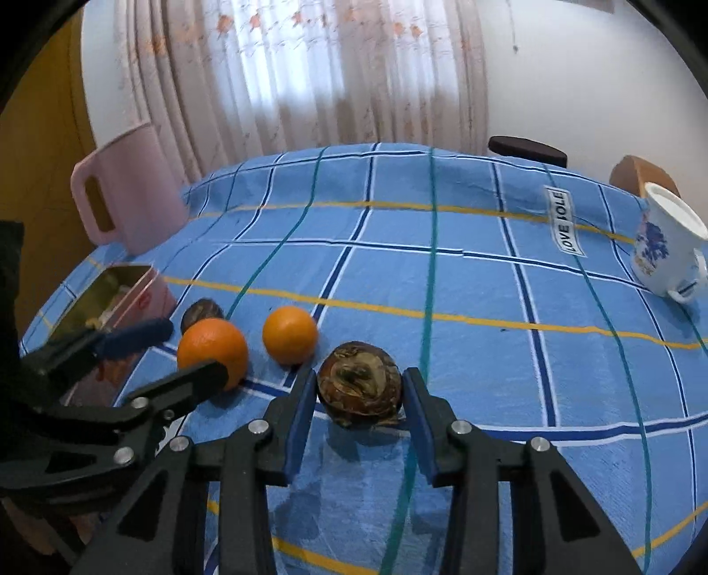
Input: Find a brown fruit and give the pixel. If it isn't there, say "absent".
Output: (359, 387)
